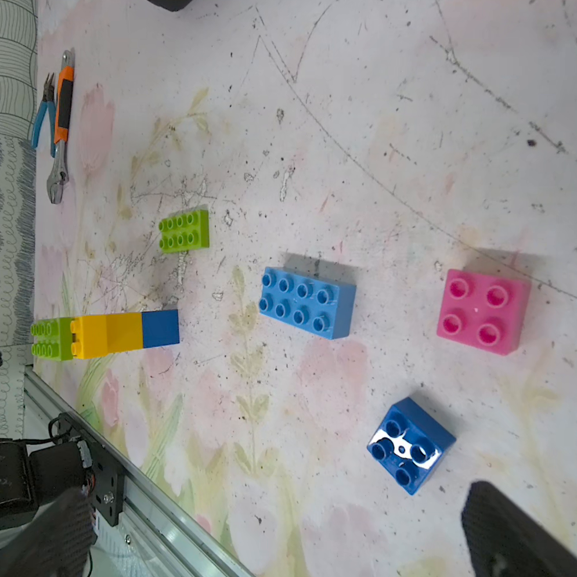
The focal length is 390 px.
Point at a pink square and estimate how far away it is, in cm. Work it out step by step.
Pixel: (482, 312)
Edge pixels: (476, 347), (490, 276)
Size in pixels = sqrt((490 - 476)^2 + (347 - 276)^2) = 72 px
Real size ≈ 3.1 cm
Distance = focal length * real size / size in pixels = 390 * 3.1 / 72 = 16.8 cm
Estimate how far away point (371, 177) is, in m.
0.238
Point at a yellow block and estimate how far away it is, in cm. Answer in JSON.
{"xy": [107, 335], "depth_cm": 31.8}
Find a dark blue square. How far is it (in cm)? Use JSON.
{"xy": [412, 446], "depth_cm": 20.0}
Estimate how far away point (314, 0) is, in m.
0.265
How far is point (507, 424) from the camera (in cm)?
19.0
